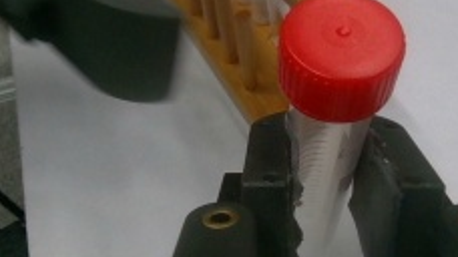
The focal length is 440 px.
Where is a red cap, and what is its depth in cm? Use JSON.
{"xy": [342, 39], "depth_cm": 6.0}
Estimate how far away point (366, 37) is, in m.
0.060
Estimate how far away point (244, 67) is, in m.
0.271
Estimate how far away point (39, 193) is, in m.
0.253
